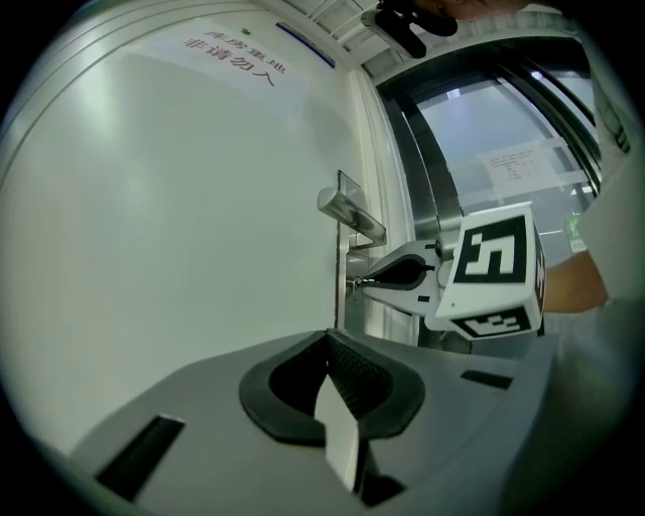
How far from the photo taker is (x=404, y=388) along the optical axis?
0.136 feet

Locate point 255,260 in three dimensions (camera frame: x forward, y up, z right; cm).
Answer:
(13.7, -0.3, -6.4)

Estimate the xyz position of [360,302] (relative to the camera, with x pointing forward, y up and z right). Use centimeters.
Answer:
(23.0, -7.1, 5.9)

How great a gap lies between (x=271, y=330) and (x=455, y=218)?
0.71 meters

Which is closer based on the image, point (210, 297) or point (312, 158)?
point (210, 297)

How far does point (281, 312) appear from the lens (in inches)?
5.85

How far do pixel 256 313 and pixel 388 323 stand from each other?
0.22m

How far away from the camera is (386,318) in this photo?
244 millimetres

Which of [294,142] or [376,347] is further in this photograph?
[294,142]

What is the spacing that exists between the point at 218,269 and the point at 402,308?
0.18 m

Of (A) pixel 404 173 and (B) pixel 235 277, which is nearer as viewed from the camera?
(B) pixel 235 277

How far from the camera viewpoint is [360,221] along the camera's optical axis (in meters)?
0.15

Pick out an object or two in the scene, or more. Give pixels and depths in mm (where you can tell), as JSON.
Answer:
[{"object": "handle", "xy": [348, 211], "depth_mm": 135}, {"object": "key", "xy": [354, 283], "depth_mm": 223}, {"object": "white door", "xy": [181, 233], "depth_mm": 94}, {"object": "dark glass panel", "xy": [484, 131]}, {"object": "paper notice", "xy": [520, 165]}]

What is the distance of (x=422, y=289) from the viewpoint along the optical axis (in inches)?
5.38

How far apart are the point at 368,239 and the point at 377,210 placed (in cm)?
10.5

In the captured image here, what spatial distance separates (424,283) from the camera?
0.14 meters

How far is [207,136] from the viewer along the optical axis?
105 millimetres

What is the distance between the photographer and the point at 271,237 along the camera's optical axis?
151 millimetres
